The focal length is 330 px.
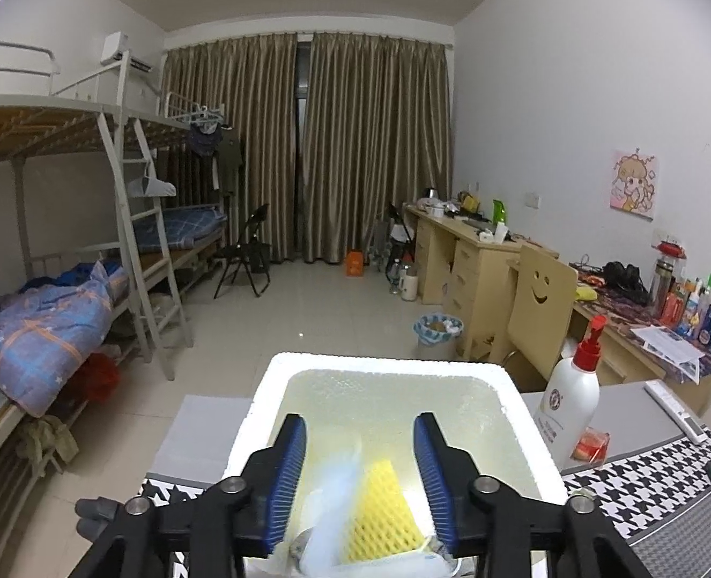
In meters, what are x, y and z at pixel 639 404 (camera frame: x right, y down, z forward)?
(0.523, 0.186, 0.407)

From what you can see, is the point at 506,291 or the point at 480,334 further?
the point at 480,334

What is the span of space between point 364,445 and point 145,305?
1612 millimetres

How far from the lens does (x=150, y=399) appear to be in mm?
1411

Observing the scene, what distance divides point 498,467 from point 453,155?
3801 millimetres

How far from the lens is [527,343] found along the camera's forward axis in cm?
119.5

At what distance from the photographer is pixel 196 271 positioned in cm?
287.9

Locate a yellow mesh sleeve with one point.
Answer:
[380,521]

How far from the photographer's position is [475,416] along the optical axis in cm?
21.7

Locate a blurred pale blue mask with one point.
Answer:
(330, 505)

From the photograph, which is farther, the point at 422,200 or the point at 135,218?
the point at 422,200

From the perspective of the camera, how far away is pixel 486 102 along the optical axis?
2.575m

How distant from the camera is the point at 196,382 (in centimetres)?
160.3

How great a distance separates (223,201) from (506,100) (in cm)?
296.4

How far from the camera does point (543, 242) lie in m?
1.907

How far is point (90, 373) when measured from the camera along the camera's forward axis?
3.915 feet

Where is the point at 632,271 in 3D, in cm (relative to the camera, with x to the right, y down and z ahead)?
(116.8, -12.9, 103.5)

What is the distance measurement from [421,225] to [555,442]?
8.769 feet

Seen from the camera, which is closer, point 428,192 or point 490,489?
point 490,489
